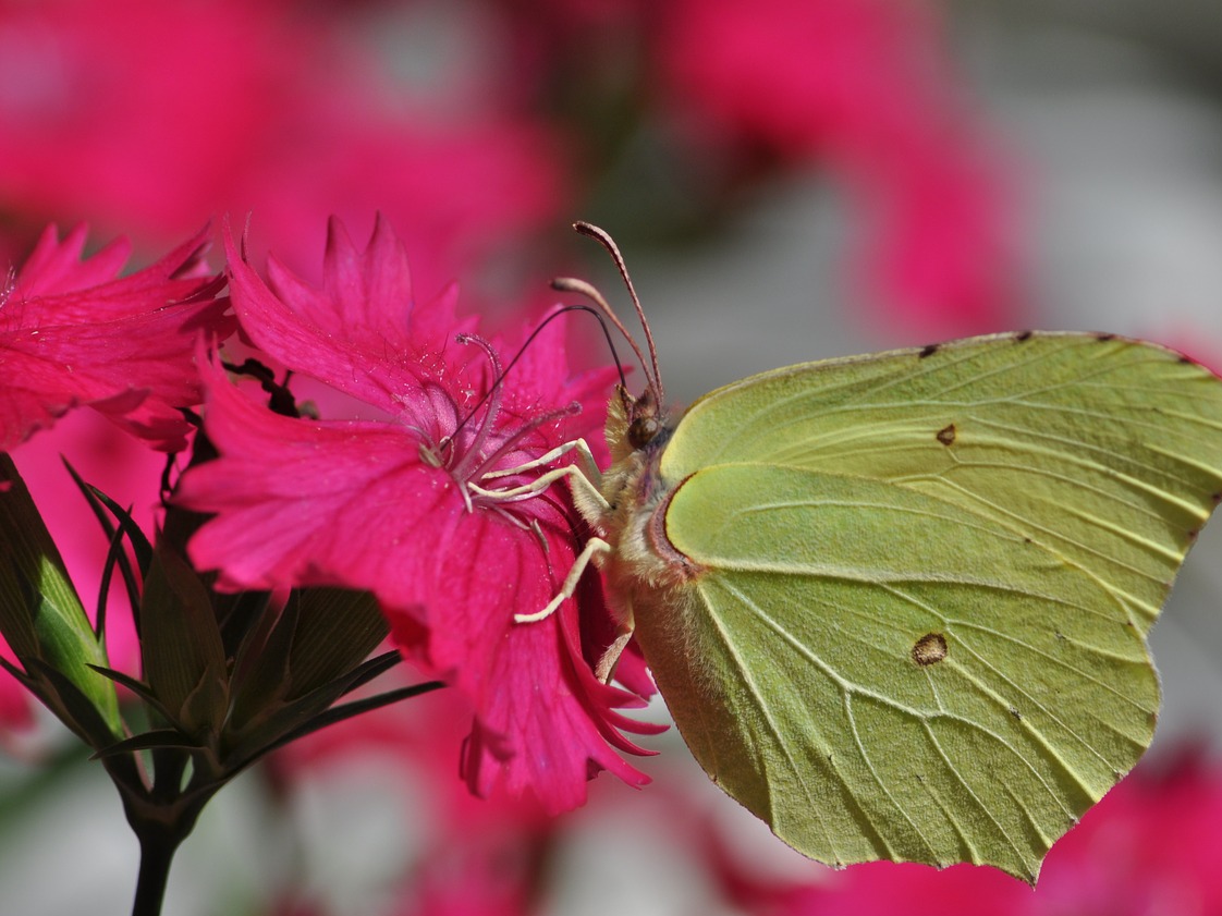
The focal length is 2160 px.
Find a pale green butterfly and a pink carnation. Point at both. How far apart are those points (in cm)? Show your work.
Pale green butterfly: at (914, 575), depth ≈ 11.2 cm
Pink carnation: at (423, 501), depth ≈ 9.0 cm
Offset across the image ≈ 2.3 cm
Depth offset = 11.2 - 9.0 = 2.2 cm
Total distance = sqrt(offset across the image^2 + depth offset^2) = sqrt(2.3^2 + 2.2^2) = 3.2 cm
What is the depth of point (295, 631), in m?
0.085
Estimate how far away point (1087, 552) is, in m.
0.112
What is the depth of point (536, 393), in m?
0.102
